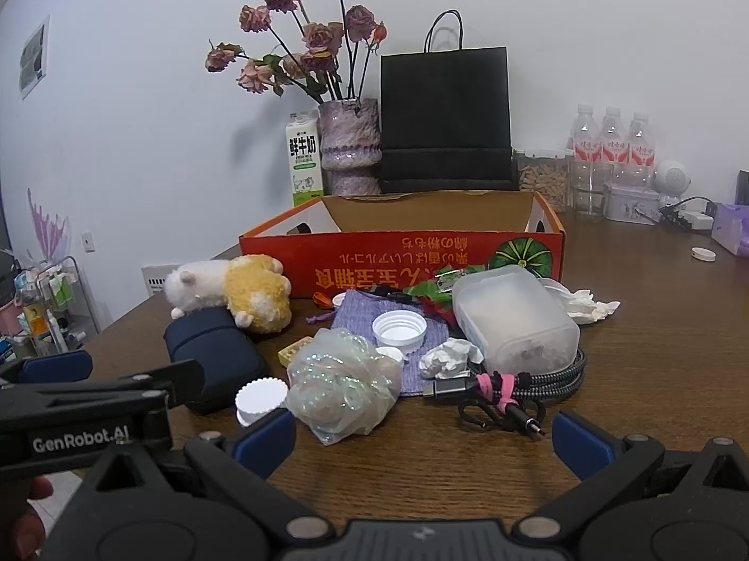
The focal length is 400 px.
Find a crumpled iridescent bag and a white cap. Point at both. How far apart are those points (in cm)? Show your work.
Crumpled iridescent bag: at (340, 387), depth ≈ 20.2 cm
White cap: at (260, 400), depth ≈ 23.2 cm
Offset across the image ≈ 6.2 cm
Depth offset = 23.2 − 20.2 = 3.0 cm
Total distance = √(offset across the image² + depth offset²) = √(6.2² + 3.0²) = 6.9 cm
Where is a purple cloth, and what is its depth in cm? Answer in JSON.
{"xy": [367, 315], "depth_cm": 33.1}
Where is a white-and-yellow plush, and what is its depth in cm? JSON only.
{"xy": [234, 289], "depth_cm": 31.4}
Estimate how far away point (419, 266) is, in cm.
36.5
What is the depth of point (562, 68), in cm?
66.9
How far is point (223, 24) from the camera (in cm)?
73.1
